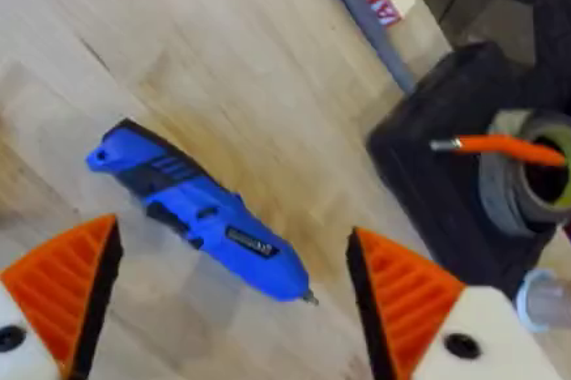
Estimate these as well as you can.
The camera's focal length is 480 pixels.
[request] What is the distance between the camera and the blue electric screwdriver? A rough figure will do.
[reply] 34 centimetres.
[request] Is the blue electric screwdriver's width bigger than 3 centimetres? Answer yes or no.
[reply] yes
